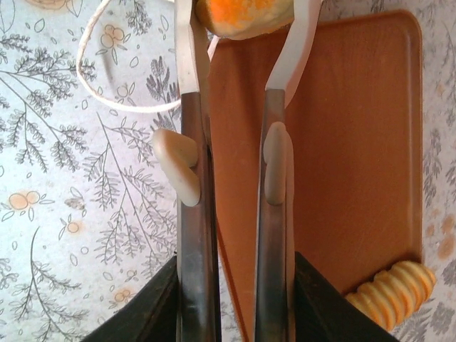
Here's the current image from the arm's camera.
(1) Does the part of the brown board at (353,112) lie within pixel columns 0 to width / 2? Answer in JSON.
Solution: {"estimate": "no"}
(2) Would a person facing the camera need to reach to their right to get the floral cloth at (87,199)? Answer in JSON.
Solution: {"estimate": "yes"}
